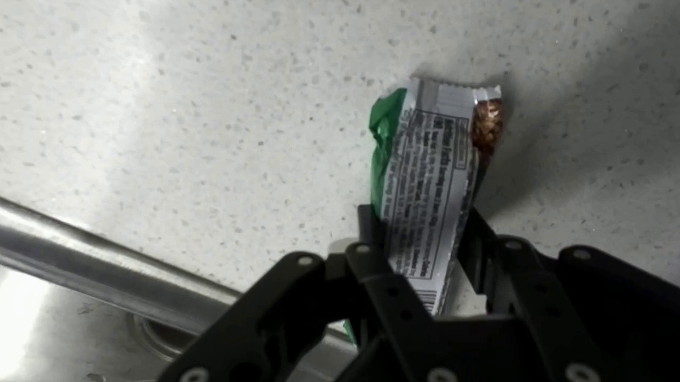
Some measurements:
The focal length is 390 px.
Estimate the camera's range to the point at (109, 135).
approx. 6.6 inches
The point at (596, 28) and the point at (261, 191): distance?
approx. 5.7 inches
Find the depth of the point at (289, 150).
approx. 6.6 inches
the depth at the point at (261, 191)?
approx. 7.0 inches
